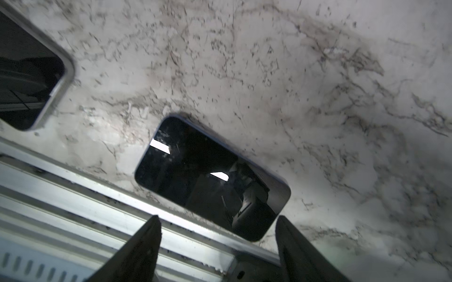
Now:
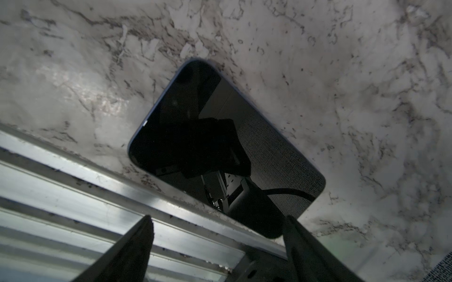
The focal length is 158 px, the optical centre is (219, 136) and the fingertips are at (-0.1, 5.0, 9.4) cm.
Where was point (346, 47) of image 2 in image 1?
[280, 86]
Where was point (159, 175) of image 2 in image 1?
[157, 191]
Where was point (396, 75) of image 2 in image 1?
[334, 97]
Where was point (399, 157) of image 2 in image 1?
[366, 163]
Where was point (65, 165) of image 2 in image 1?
[100, 188]
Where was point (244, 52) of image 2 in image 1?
[203, 103]
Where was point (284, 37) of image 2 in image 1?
[230, 89]
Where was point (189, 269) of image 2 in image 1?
[190, 270]
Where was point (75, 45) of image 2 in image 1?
[104, 118]
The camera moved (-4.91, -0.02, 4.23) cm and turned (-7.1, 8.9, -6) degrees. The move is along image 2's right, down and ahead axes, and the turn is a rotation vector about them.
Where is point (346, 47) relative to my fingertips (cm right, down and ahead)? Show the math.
In image 1: (280, 86)
Lens distortion: small
Without the rotation = (280, 86) rotated by (7.1, -8.9, 6) degrees = (261, 72)
Shift in x = 261 − 346 = -85 px
Pixels from centre = 261 − 219 = 42 px
Depth = (focal length × move right − pixels from centre × move ahead) ÷ shift = (158 × (-4.91) − 42 × 4.23) ÷ (-85) = (-775.78 − 177.66) ÷ (-85) = -953.44 ÷ (-85) = 11.2 cm
Right of the camera ≈ 9.1 cm
Down from the camera ≈ -5.9 cm
Offset = (right, down, depth) − fingertips = (9.1, -5.9, 11.2) − (-0.1, 5.0, 9.4) = (9.2, -10.9, 1.8) cm
Is that point where the fingertips would close? no
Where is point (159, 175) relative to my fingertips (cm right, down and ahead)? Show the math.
In image 1: (157, 191)
Lens distortion: small
Without the rotation = (157, 191) rotated by (7.1, -8.9, 6) degrees = (124, 165)
Shift in x = 124 − 159 = -35 px
Pixels from centre = 124 − 219 = -95 px
Depth = (focal length × move right − pixels from centre × move ahead) ÷ shift = (158 × (-4.91) − (-95) × 4.23) ÷ (-35) = (-775.78 − (-401.85)) ÷ (-35) = -373.93 ÷ (-35) = 10.7 cm
Right of the camera = (x − centre x) × depth ÷ focal length = (159 − 219) × 10.7 ÷ 158 = -4.1 cm
Down from the camera = (y − centre y) × depth ÷ focal length = (175 − 136) × 10.7 ÷ 158 = 2.6 cm
Offset = (right, down, depth) − fingertips = (-4.1, 2.6, 10.7) − (-0.1, 5.0, 9.4) = (-4.0, -2.4, 1.3) cm
Is that point where the fingertips would close? no
